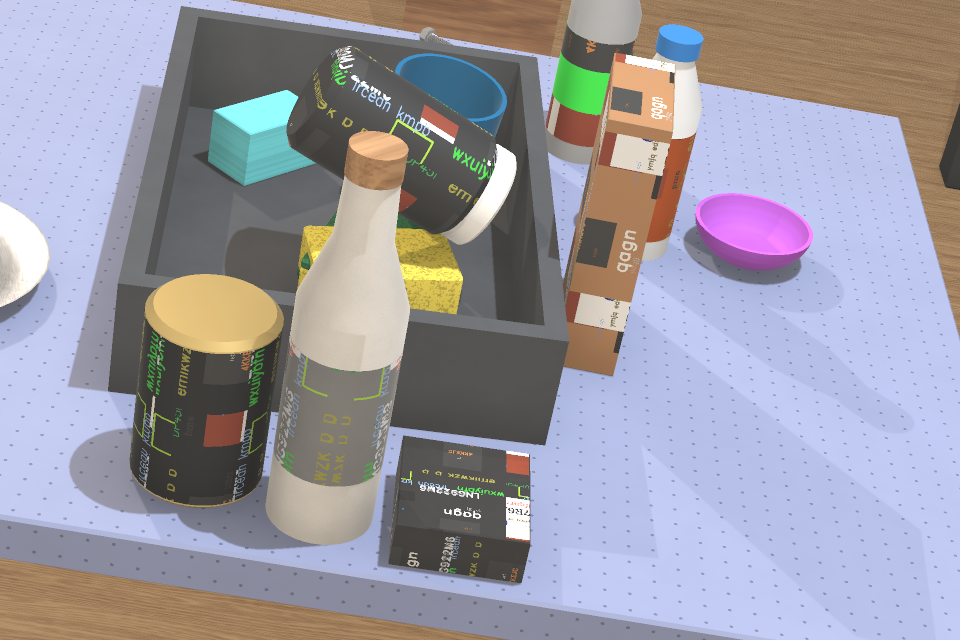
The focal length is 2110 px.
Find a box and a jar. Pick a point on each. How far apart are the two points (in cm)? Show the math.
Box: at (617, 209), depth ≈ 127.1 cm
Jar: at (437, 139), depth ≈ 129.1 cm
Difference across the image ≈ 11.8 cm
Depth difference = 129.1 − 127.1 = 2.0 cm
Straight-line distance = √(difference across the image² + depth difference²) = √(11.8² + 2.0²) = 12.0 cm
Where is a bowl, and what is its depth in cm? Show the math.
Location: (752, 231)
Edges: (696, 214), (806, 250)
Apparent span = √((806 − 696)² + (250 − 214)²) = 116 px
Actual span ≈ 8.4 cm
Depth = focal length × actual span ÷ apparent span = 2110 × 8.4 ÷ 116 = 152.8 cm
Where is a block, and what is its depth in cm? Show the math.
Location: (255, 139)
Edges: (245, 101), (266, 178)
Apparent span = √((266 − 245)² + (178 − 101)²) = 80 px
Actual span ≈ 5.6 cm
Depth = focal length × actual span ÷ apparent span = 2110 × 5.6 ÷ 80 = 147.7 cm
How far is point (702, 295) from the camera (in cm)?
143.9
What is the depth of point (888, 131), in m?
1.71
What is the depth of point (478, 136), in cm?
131.1
